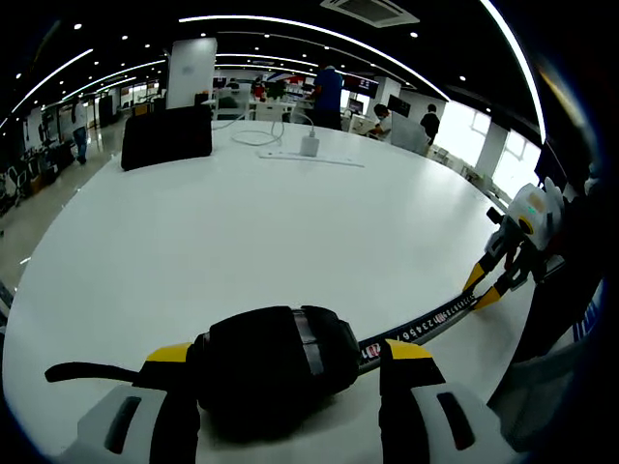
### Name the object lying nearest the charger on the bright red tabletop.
The tabletop is white, not red; a white cable is nearest the charger.

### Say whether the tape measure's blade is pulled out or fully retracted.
The blade is pulled out of the case.

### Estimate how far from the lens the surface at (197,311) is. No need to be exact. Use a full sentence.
From the viewpoint of this photo, the surface at (197,311) is 15 cm away.

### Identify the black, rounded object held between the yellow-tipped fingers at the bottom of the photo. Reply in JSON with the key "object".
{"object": "tape measure"}

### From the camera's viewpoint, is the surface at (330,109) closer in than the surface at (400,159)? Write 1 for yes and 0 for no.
0

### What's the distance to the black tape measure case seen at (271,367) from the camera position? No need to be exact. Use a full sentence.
From the lens, the black tape measure case seen at (271,367) is about 6 cm away.

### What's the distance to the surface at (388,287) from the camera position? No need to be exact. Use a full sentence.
The depth of the surface at (388,287) is 21 cm.

